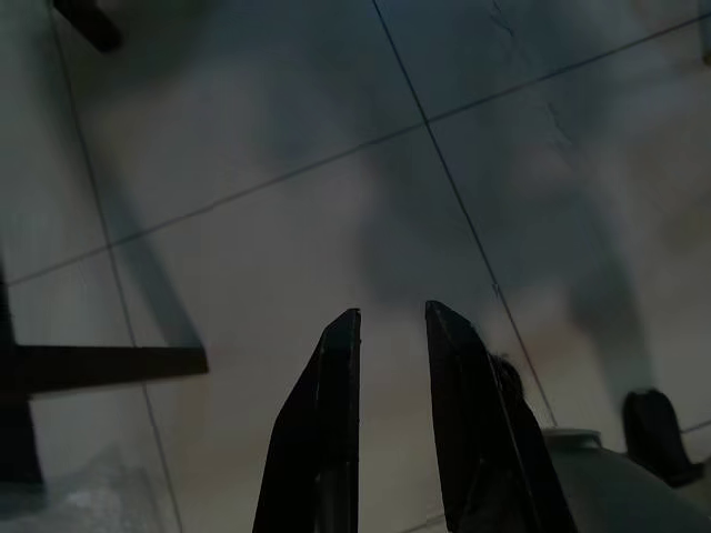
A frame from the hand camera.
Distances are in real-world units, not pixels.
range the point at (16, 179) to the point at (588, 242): 102.0 centimeters.
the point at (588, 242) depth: 68.7 centimeters.
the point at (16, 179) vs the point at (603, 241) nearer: The point at (603, 241).
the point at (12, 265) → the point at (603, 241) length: 100.7 centimeters.
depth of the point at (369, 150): 76.5 centimeters.
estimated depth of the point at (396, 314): 69.9 centimeters.
